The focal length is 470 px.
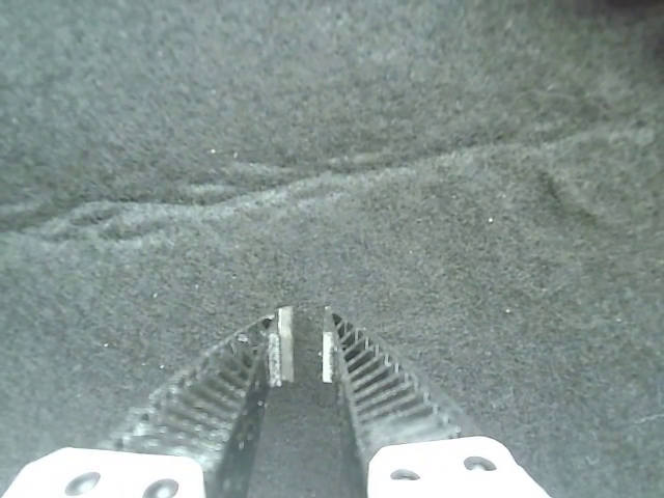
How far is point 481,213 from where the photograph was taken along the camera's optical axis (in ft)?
0.39

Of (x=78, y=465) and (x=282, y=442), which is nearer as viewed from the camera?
(x=78, y=465)

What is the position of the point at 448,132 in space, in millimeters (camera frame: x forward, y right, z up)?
(117, 31, 27)

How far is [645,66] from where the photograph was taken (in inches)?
4.44

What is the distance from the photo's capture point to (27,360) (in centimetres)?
13.3

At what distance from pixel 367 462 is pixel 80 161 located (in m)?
0.10

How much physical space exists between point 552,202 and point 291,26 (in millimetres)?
78

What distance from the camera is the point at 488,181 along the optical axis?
0.389 ft

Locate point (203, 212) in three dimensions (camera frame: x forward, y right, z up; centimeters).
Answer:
(12.4, -3.1, 0.8)

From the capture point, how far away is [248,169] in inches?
4.77

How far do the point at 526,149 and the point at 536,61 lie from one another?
0.02 m

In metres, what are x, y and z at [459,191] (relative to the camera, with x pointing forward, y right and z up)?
(0.119, 0.034, 0.013)

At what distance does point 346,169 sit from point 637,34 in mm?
76

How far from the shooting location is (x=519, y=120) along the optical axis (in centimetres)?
11.6

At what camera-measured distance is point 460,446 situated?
0.08 m

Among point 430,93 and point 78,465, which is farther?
point 430,93

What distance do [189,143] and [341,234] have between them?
1.79 inches

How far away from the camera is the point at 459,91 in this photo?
0.380ft

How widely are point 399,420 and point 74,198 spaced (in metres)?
0.10

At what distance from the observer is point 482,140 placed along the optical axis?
0.385 ft

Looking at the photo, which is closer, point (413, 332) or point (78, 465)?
point (78, 465)
